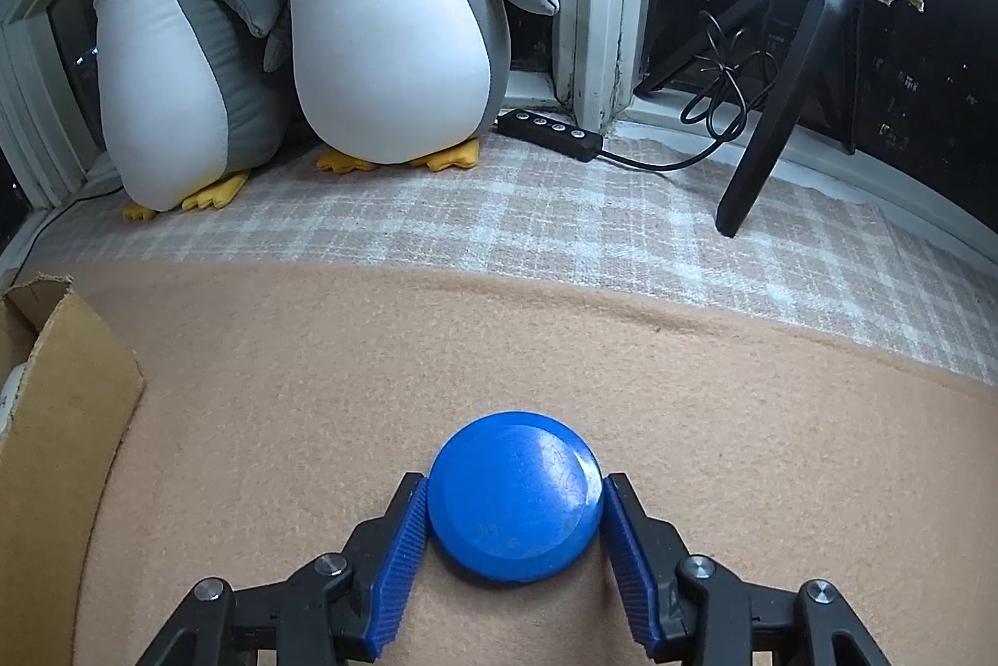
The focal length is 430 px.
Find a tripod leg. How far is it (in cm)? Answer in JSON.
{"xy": [732, 209], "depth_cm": 18.7}
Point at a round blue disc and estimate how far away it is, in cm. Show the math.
Pixel: (513, 487)
Opposite edges: (427, 497), (600, 497)
Size in the image = 600 − 427 = 173 px
True size ≈ 4.8 cm
Depth = focal length × true size / size in the image = 430 × 4.8 / 173 = 11.9 cm
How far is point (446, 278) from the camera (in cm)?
17.5
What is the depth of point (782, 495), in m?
0.123
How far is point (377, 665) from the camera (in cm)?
9.9
